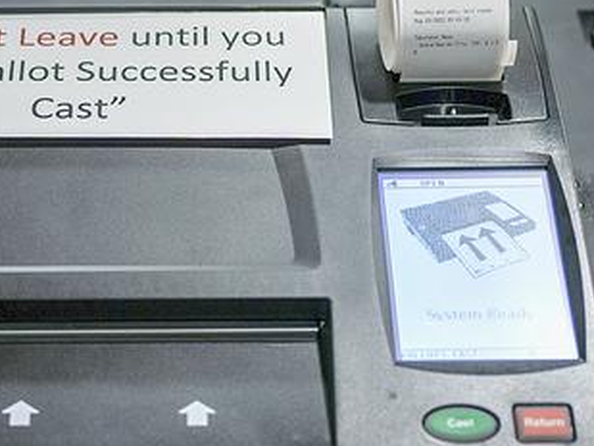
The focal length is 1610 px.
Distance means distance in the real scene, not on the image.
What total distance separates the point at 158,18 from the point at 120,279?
6.5 inches

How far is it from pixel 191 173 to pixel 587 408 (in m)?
0.20

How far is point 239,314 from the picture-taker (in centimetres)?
66

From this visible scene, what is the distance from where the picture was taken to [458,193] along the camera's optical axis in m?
0.70

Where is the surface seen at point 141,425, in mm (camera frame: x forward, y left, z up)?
(633, 61, -80)

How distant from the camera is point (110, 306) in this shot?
25.8 inches

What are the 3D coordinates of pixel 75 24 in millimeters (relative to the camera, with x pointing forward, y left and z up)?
(764, 106, 95)

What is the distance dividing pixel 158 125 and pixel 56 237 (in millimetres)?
79

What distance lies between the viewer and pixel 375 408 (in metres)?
0.63

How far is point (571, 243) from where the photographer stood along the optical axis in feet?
2.24

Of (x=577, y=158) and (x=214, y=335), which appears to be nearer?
(x=214, y=335)

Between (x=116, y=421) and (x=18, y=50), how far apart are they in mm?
206

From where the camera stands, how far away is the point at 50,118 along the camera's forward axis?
722 millimetres

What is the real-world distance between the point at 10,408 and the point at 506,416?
0.64 feet

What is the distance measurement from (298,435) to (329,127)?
0.50 ft

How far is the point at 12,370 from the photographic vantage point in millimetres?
646

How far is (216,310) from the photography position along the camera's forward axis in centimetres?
66

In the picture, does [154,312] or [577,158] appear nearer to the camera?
[154,312]

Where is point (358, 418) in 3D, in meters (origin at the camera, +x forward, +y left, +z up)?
(0.63, -0.02, -0.08)

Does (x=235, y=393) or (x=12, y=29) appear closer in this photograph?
(x=235, y=393)

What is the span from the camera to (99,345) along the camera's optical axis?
0.65m
